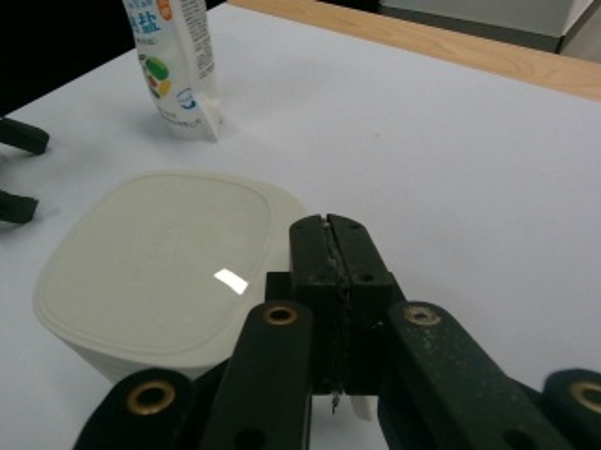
Question: Please give distance of the point at (538, 167) from the point at (489, 60). I need it in centimeters. Digits only.
Answer: 18.9

Question: For my depth test, please say which of the point at (85, 109) and the point at (575, 137) is the farther object.
Answer: point at (85, 109)

Question: how far is it the point at (570, 284) to the point at (575, 137)
I need it in centimeters. Digits only.
Answer: 13.6

Question: is the point at (502, 70) behind the point at (538, 167) depth-wise
True or false?
Answer: true

Question: Estimate how far from the lens the point at (269, 214) is. I need it in centimeters. Digits only.
Answer: 13.9

Question: What's the additional depth of the point at (489, 60) compared with the point at (570, 284)? I need it in centimeters. Digits only.
Answer: 19.6

